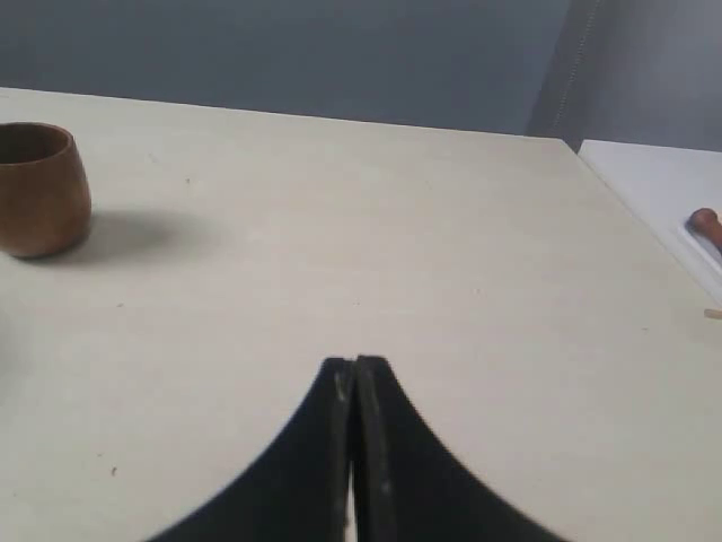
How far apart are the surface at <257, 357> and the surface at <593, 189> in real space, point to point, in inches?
About 16.9 in apart.
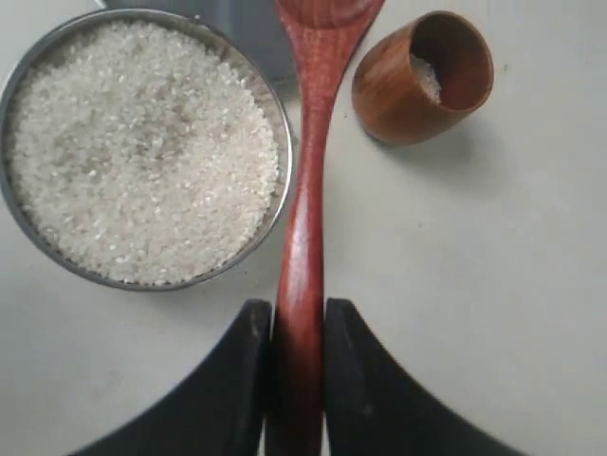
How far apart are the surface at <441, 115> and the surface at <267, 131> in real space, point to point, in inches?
About 4.2 in apart.
